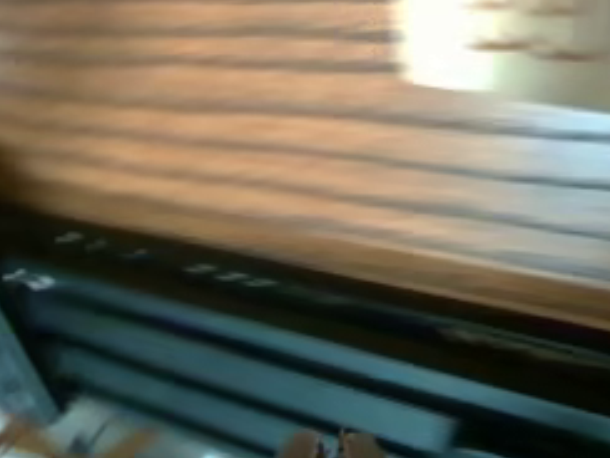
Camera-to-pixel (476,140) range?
13.9 cm.

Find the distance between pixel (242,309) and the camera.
18.3 cm.

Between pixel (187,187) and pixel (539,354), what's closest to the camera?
Pixel (539,354).

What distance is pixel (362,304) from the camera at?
17.5 cm.

